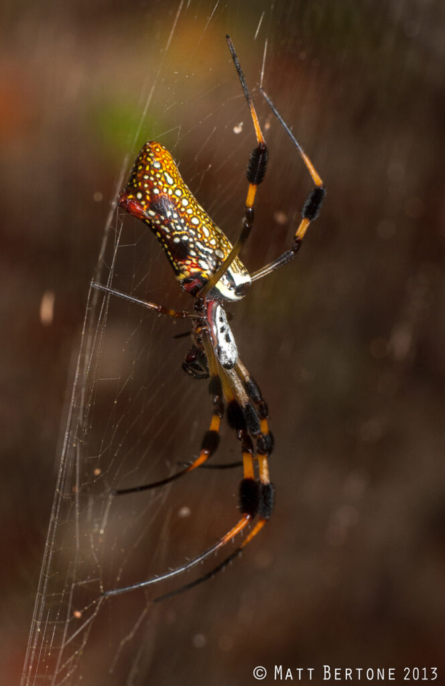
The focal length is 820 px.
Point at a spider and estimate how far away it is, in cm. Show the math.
Pixel: (209, 315)
Edges: (225, 563), (229, 39)
Span in pixels = √((229 − 225)² + (563 − 39)²) = 524 px
Physical span ≈ 6.5 cm
Distance = focal length × physical span ÷ span in pixels = 820 × 6.5 ÷ 524 = 10.2 cm
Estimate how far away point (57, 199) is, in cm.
14.1
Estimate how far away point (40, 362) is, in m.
0.145
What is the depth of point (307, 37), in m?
0.146
